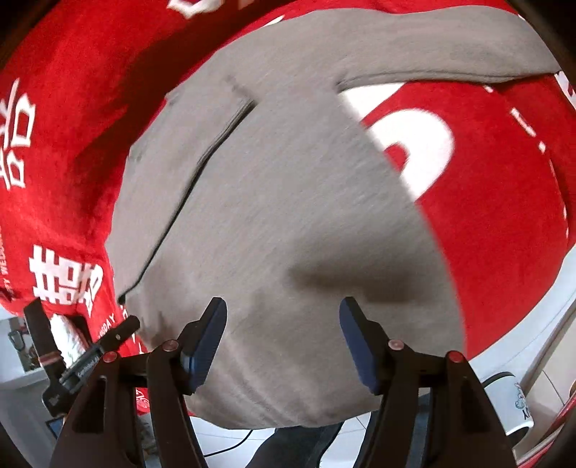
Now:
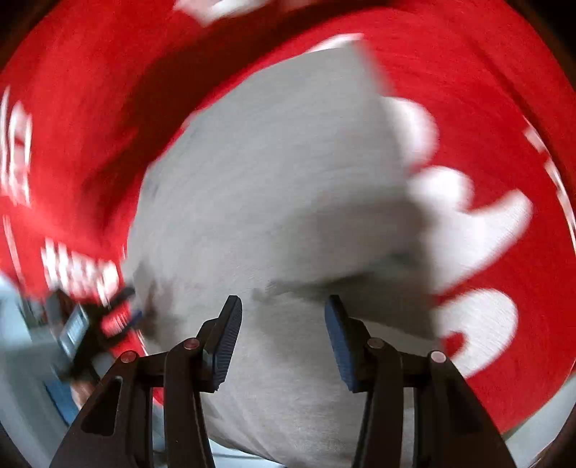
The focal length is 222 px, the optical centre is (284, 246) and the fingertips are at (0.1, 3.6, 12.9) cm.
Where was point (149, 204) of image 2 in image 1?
[133, 174]
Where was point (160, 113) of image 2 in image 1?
[146, 91]
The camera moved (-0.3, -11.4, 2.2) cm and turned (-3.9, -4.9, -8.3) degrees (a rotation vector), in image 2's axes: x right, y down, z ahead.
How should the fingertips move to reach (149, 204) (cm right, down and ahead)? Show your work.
Same point in image 1: (133, 174)
Lens distortion: too large to triangulate
Depth by eye: about 27.5 cm
Right of the camera: about -19.6 cm
Down from the camera: about -6.1 cm
Offset = (right, down, depth) - fingertips = (-19.6, -6.1, 27.5) - (0.1, 3.6, 12.9) = (-19.7, -9.7, 14.6) cm
Between the fingers? no
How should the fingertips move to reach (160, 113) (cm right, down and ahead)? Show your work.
Same point in image 1: (146, 91)
Lens distortion: too large to triangulate
Depth by eye: about 20.1 cm
Right of the camera: about -14.9 cm
Down from the camera: about -16.0 cm
Offset = (right, down, depth) - fingertips = (-14.9, -16.0, 20.1) - (0.1, 3.6, 12.9) = (-15.0, -19.6, 7.2) cm
Between the fingers? no
